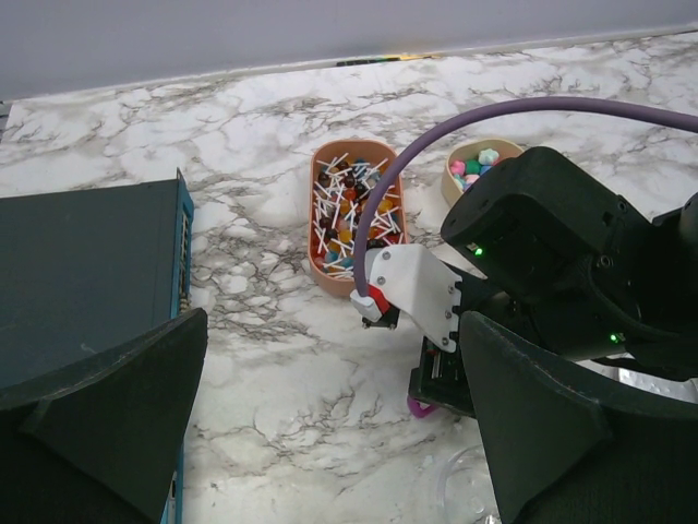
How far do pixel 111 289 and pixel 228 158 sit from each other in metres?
0.226

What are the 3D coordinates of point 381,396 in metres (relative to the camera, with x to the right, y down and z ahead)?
(0.027, 0.122, 0.403)

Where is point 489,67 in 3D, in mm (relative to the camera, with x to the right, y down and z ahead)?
(210, -307, 652)

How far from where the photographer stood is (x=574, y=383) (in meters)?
0.084

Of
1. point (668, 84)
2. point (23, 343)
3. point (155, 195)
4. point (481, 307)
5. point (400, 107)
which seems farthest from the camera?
point (668, 84)

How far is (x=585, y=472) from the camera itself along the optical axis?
0.071 m

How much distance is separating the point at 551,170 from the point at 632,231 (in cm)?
5.4

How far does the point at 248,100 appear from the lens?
0.602m

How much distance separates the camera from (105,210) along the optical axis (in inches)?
17.64

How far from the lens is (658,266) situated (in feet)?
0.658

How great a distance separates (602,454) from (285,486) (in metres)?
0.350

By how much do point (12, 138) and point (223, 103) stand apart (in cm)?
27.6

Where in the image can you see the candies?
(477, 166)

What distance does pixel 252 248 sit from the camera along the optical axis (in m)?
0.481

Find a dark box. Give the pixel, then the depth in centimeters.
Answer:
[76,262], 41.6 centimeters

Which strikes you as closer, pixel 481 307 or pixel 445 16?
pixel 481 307

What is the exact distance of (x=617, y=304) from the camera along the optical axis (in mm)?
199

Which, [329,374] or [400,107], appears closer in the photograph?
[329,374]

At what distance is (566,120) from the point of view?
1.958 feet
